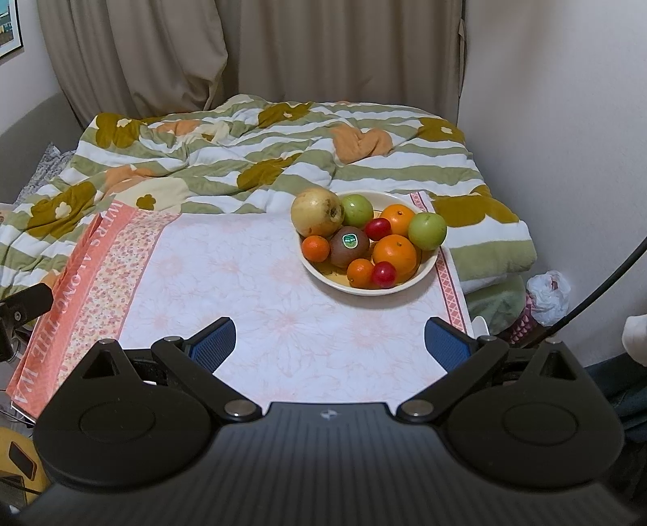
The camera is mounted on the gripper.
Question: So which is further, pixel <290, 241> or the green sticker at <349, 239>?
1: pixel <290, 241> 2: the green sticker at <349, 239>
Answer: 1

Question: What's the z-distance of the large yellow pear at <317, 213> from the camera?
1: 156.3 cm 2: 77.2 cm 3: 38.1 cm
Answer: 3

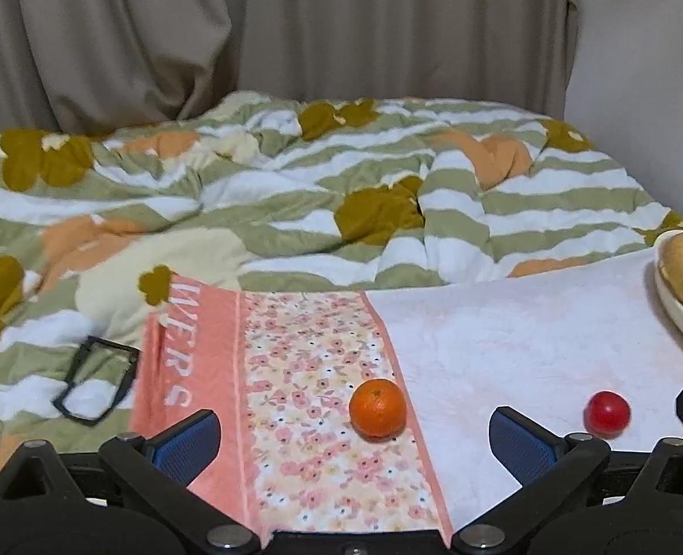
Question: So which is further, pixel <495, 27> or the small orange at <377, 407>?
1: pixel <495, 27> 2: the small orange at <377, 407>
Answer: 1

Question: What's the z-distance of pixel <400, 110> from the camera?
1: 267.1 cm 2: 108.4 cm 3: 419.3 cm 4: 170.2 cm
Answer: 2

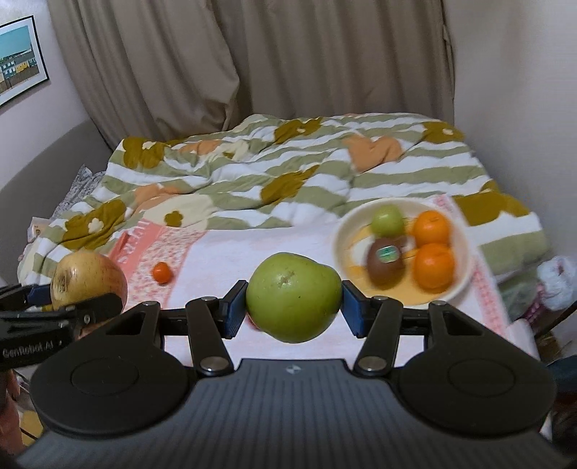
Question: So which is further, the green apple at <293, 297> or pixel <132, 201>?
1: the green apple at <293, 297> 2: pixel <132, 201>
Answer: 2

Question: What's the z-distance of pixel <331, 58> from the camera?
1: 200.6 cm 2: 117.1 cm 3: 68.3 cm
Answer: 2

